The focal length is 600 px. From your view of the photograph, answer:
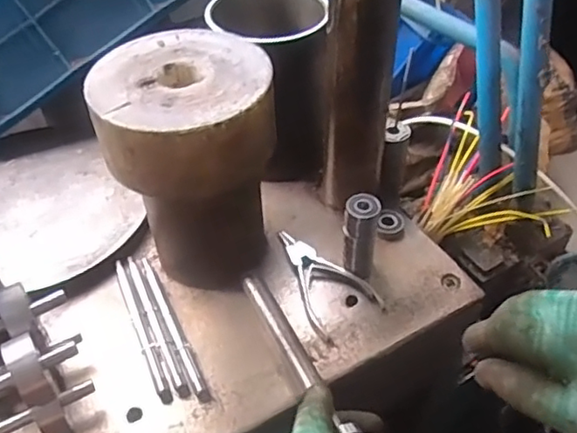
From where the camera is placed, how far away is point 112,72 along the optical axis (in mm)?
479

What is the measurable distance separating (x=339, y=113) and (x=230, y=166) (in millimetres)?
171

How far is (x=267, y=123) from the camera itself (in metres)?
0.47

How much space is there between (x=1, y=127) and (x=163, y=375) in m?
0.38

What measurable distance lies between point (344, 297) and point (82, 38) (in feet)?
1.40

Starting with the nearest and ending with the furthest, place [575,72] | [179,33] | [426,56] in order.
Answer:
[179,33], [426,56], [575,72]

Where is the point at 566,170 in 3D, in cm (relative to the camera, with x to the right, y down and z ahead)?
(61.4, -10.1, 131.9)

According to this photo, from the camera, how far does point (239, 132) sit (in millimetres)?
441

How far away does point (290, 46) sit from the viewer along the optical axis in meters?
0.66

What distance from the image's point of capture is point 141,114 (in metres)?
0.44

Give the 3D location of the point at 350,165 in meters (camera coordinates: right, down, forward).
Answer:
(0.066, -0.055, 0.637)

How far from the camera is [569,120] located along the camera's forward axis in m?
1.38

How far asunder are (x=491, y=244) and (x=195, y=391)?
0.42 meters

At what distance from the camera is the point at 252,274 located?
60.0cm

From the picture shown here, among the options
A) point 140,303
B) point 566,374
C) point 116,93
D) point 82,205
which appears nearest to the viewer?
point 566,374

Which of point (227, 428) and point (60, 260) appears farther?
point (60, 260)

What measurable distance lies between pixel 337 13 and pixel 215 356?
1.065 ft

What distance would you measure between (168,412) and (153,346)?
6.4 centimetres

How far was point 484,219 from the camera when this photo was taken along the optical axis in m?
0.72

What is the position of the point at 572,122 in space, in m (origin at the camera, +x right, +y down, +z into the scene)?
(0.658, -0.218, 1.383)

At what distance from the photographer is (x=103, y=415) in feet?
1.67

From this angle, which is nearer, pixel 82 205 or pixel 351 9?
pixel 351 9

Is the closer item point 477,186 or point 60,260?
point 60,260
